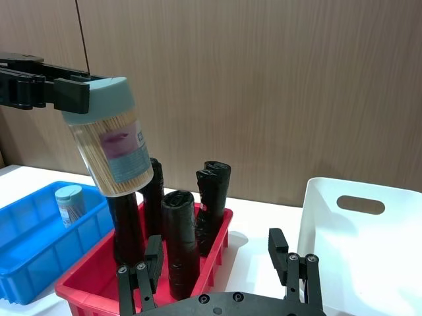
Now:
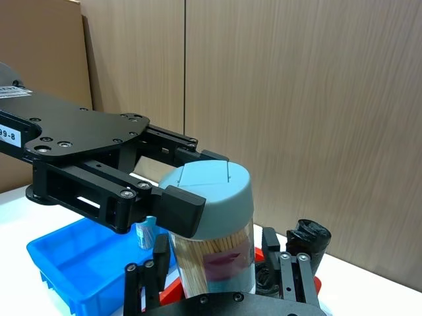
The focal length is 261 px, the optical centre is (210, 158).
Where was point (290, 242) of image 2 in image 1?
[200, 181]
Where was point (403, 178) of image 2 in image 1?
[283, 120]
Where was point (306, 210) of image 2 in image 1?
hidden
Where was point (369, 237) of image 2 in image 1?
[269, 175]
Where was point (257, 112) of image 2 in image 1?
[163, 85]
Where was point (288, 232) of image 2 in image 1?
[197, 172]
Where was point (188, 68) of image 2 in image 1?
[90, 49]
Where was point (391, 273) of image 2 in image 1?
[288, 200]
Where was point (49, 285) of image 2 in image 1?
out of view
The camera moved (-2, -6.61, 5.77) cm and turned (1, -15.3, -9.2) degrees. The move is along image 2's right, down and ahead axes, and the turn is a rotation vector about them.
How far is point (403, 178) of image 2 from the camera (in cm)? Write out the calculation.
Same point in image 1: (283, 120)
Lens distortion: small
With the camera's turn undone = (283, 120) rotated by (-1, 15.3, 9.2) degrees = (372, 140)
Disparity in y = 140 - 178 = -38 px
Pixels from centre = 140 - 158 = -18 px
Depth = (focal length * move down - pixels from centre * move ahead) / disparity = (261 * (-6.61) - (-18) * 5.77) / (-38) = (-1725.21 - (-103.86)) / (-38) = -1621.35 / (-38) = 42.7 cm
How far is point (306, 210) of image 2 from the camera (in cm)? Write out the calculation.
Same point in image 1: hidden, so can't triangulate
Depth by eye ≈ 55.0 cm
